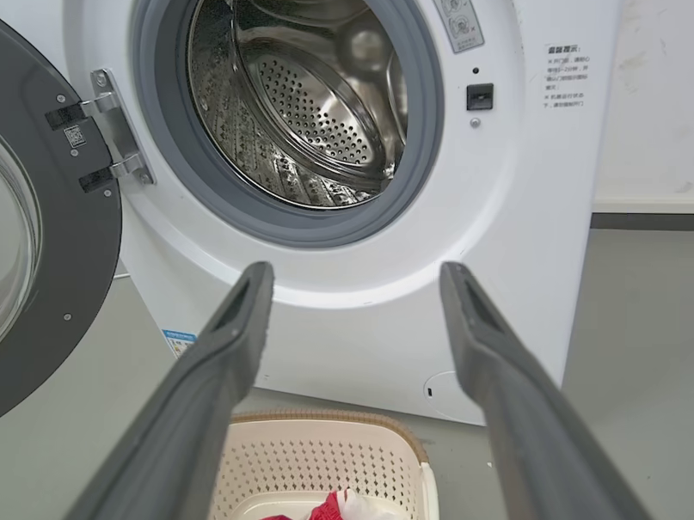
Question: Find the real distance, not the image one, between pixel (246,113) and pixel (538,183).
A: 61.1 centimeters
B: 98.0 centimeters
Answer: A: 61.1 centimeters

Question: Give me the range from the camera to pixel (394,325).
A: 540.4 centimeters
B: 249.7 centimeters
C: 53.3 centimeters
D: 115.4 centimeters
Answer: C: 53.3 centimeters

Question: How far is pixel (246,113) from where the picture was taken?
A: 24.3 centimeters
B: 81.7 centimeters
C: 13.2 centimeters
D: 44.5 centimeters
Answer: B: 81.7 centimeters

